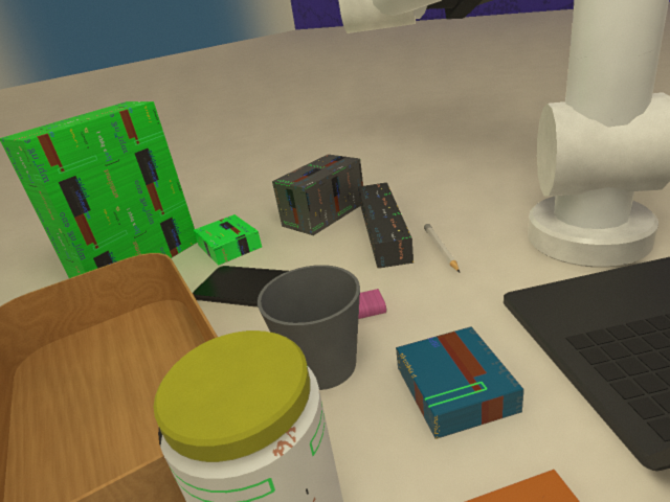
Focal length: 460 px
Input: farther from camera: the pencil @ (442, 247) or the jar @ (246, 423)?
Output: the pencil
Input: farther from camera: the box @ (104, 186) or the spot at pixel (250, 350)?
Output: the box @ (104, 186)
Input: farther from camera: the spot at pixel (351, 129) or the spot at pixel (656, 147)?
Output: the spot at pixel (351, 129)
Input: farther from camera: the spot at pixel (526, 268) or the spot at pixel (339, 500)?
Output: the spot at pixel (526, 268)
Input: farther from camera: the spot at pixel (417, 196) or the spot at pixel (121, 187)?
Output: the spot at pixel (417, 196)
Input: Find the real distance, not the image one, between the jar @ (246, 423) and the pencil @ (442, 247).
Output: ~41.4 cm
